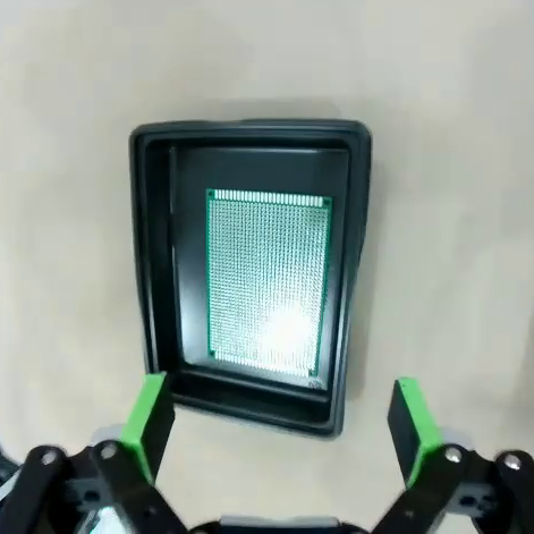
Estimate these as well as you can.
Prompt: If you pull the tray at pixel [151, 272] toward the centre of the photo, on which side of it are you, right or left?
Response: right

Prompt: If someone blew on the tray at pixel [151, 272] from the side facing away from the middle of the photo, which way would it drift in the image, right or left?
Response: right

